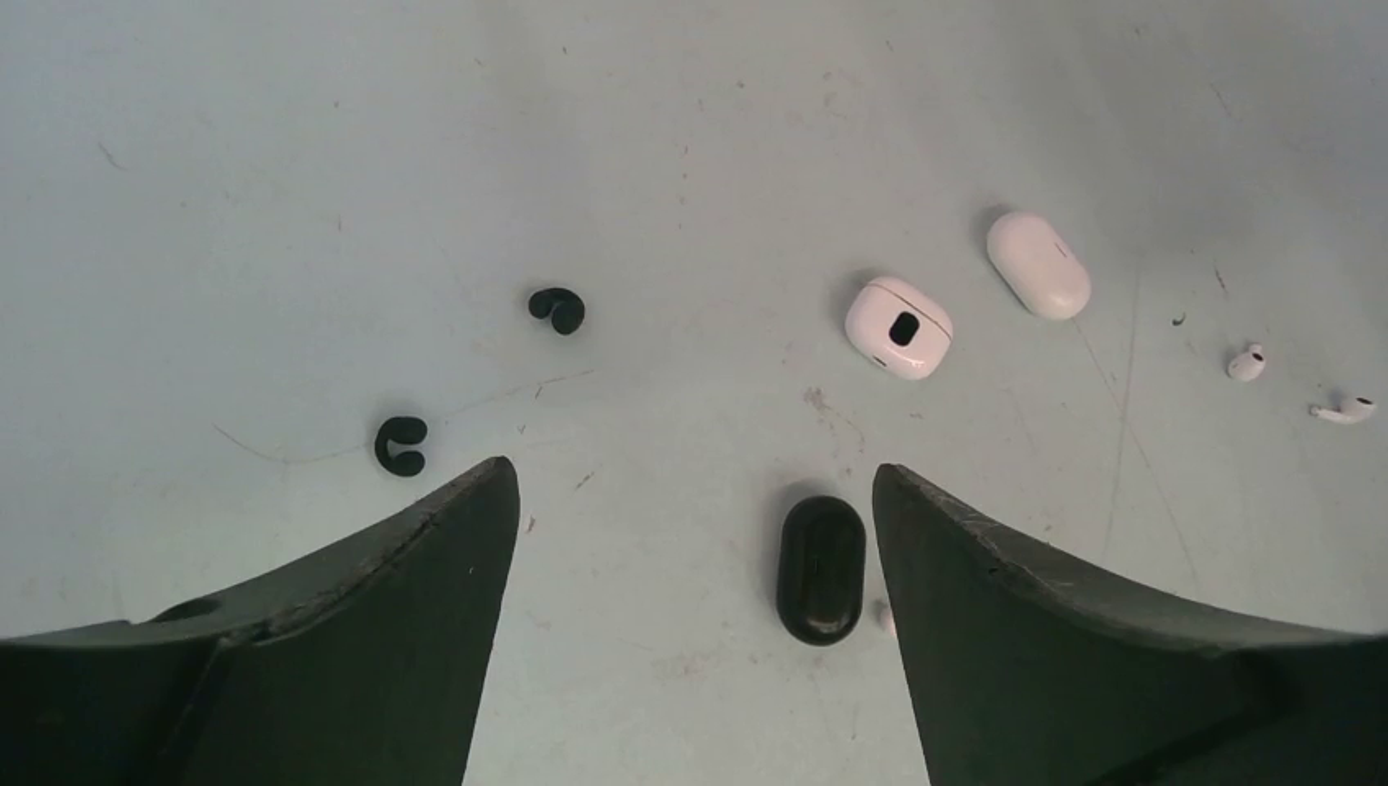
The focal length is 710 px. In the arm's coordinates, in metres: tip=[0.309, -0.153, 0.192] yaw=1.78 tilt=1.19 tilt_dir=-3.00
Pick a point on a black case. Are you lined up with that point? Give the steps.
Black case: at (820, 569)
Spot straight below the gripper: (620, 550)
Gap right in the picture ~ 0.087 m
Gap up in the picture ~ -0.009 m
Picture right, in the arm's axes = (cos(yaw), sin(yaw)) = (cos(1.78), sin(1.78)) = (-0.208, 0.978)
Picture up, in the arm's axes = (-sin(yaw), cos(yaw)) = (-0.978, -0.208)
Move = gap right * picture right + gap up * picture up = 0.087 * (-0.208, 0.978) + (-0.009) * (-0.978, -0.208) = (-0.009, 0.087) m
Goal = tip + move = (0.309, -0.153) + (-0.009, 0.087) = (0.300, -0.066) m
Distance to move = sqrt((-0.009)**2 + 0.087**2) = 0.087 m
Lined up (within 0.02 m)? 0.087 >= 0.02, so no
